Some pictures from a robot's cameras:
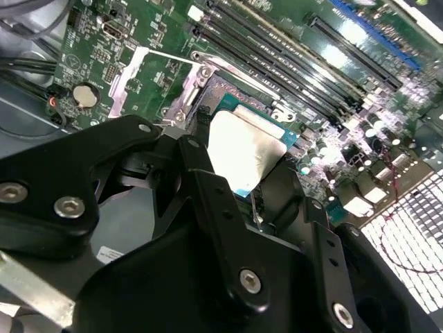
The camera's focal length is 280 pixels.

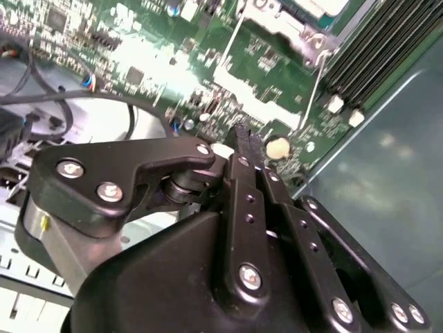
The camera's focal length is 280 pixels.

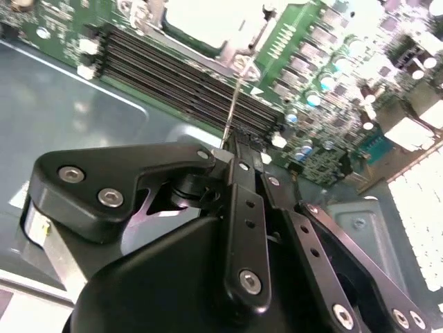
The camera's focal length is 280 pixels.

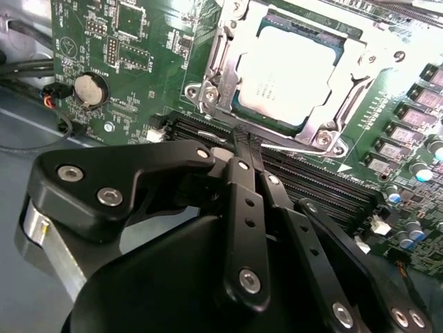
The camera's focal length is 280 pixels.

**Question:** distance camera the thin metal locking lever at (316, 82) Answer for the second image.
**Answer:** 19.8 cm

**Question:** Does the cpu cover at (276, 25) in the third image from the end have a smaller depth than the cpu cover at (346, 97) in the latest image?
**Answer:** no

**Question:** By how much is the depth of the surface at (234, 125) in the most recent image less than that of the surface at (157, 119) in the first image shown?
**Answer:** 8.2 cm

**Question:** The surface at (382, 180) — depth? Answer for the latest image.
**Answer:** 16.4 cm

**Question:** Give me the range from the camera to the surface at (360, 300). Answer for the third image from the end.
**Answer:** 8.9 cm

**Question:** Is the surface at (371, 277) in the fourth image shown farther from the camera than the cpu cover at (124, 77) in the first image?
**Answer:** no

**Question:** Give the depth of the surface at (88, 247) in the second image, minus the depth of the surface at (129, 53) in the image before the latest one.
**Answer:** -12.8 cm

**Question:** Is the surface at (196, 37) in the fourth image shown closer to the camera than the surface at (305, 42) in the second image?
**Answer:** yes

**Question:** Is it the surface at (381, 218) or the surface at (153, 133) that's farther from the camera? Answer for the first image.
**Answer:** the surface at (381, 218)

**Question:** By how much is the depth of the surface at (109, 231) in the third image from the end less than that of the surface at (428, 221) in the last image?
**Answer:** 10.2 cm

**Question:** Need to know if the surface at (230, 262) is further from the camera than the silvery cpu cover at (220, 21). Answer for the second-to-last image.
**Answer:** no

